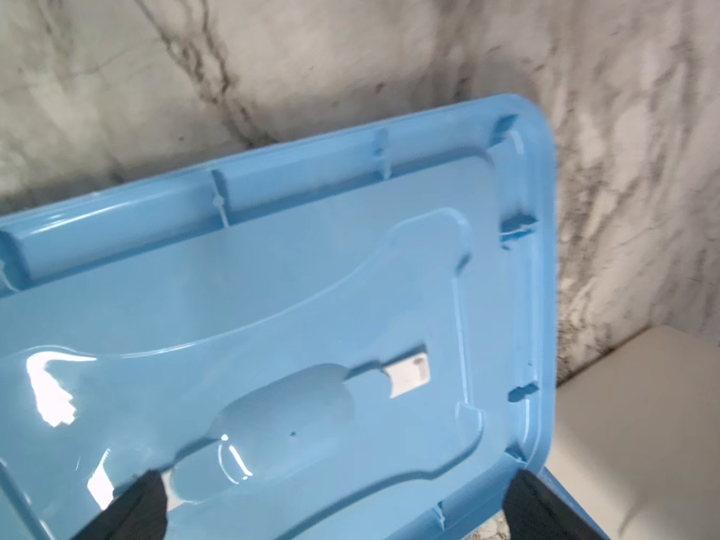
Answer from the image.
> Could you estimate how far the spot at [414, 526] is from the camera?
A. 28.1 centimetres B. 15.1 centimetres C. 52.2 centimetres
A
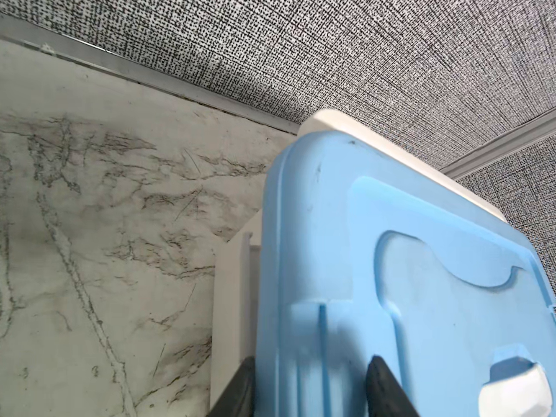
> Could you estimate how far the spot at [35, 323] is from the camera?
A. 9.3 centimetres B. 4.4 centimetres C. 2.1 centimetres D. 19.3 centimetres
D
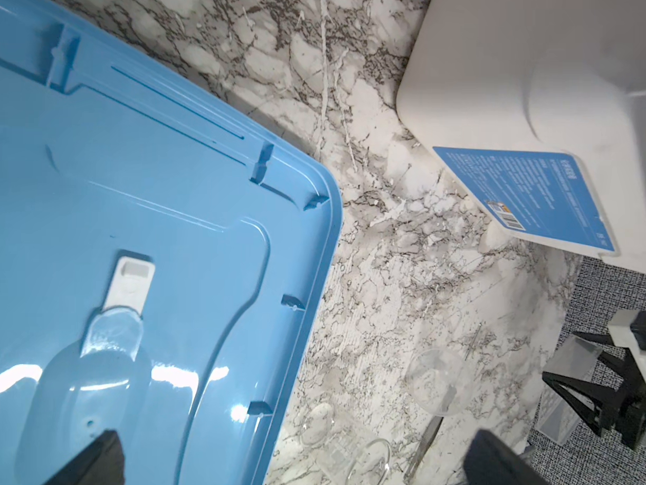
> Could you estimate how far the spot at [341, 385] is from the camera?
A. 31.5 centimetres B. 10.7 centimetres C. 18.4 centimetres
A
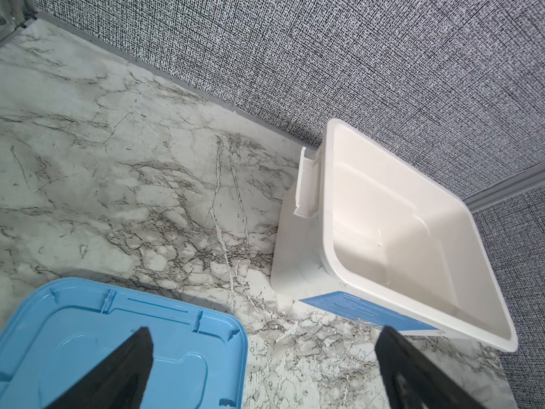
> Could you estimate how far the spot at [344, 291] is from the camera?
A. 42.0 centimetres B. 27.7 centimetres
B
